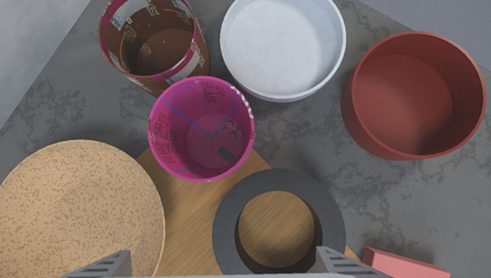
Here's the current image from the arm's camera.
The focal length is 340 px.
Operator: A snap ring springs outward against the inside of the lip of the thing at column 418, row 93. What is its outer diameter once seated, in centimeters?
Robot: 11.1
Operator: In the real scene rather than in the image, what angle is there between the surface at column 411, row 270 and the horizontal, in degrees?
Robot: 0
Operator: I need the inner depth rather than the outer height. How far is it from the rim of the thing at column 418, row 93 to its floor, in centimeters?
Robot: 4.8
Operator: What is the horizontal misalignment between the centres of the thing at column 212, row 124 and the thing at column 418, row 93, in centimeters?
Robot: 19.1
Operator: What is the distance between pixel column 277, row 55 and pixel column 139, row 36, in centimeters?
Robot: 14.6
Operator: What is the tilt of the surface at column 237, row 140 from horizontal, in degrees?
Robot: 0
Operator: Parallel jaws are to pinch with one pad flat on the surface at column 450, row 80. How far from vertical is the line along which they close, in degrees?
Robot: 88
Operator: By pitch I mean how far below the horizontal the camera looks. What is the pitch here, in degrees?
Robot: 82
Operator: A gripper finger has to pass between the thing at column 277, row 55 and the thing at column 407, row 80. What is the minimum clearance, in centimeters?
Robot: 1.4
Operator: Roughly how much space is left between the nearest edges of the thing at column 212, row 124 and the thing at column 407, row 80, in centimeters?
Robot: 9.1
